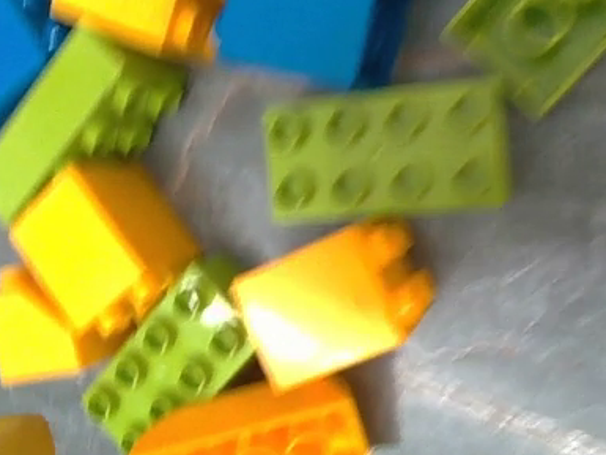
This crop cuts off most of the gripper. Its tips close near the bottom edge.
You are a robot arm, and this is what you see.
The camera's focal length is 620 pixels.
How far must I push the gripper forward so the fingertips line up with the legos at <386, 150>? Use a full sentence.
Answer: The forward offset of the legos at <386, 150> from the gripper's fingertips along the approach axis is 8.1cm.
